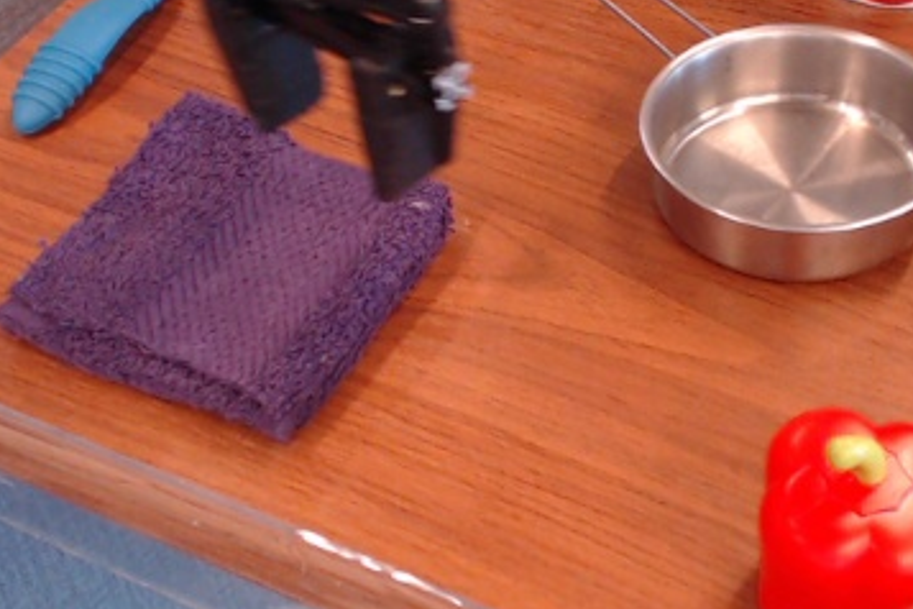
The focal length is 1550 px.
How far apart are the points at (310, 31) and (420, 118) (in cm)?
3.9
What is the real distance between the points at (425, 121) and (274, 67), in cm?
5.9
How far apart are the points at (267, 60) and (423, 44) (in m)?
0.08
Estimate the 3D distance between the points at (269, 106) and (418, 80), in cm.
7.9
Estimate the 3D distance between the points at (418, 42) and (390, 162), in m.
0.04
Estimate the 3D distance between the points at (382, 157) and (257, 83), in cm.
5.9
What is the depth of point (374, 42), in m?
0.40
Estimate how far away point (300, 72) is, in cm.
46.6
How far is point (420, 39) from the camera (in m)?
0.40
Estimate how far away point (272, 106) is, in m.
0.46
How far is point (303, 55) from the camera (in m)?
0.46
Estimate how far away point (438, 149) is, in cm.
43.7
